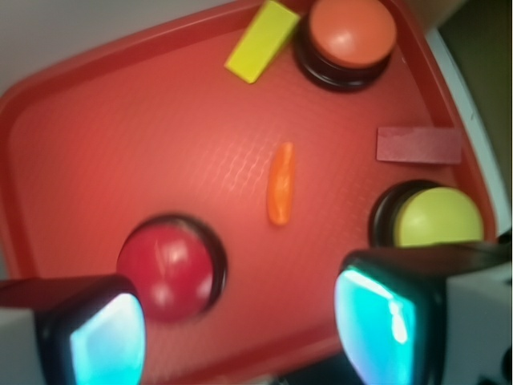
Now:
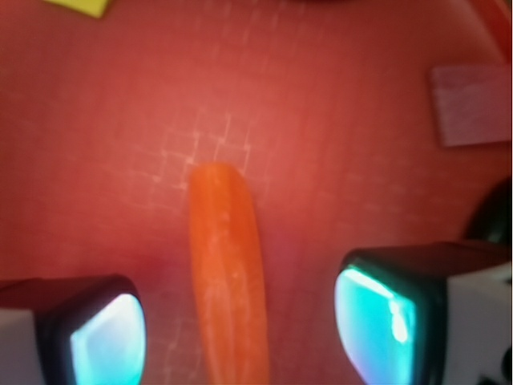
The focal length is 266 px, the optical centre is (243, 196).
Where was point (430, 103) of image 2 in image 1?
[374, 141]
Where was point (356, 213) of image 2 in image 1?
[332, 177]
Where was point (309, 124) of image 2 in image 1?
[321, 140]
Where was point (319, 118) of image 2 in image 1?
[325, 138]
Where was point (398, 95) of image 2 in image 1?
[360, 135]
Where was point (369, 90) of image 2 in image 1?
[348, 131]
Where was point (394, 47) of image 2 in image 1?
[363, 116]
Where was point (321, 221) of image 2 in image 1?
[318, 177]
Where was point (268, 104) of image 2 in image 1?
[307, 130]
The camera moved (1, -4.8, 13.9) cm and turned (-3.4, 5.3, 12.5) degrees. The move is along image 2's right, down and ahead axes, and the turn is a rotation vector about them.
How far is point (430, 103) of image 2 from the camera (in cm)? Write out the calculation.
In image 1: (374, 141)
Lens distortion: too large to triangulate
Depth ≈ 8.9 cm
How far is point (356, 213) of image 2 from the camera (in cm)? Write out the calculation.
In image 1: (332, 177)
Lens distortion: small
Without the rotation = (332, 177) rotated by (3.4, -5.3, -12.5) degrees = (298, 146)
Parallax in y = 146 - 213 = -67 px
Pixels from centre = 146 - 196 = -50 px
Depth = (focal length × move down - pixels from centre × move ahead) / parallax = (266 × (-4.8) - (-50) × 13.9) / (-67) = (-1276.8 - (-695)) / (-67) = -581.8 / (-67) = 8.7 cm
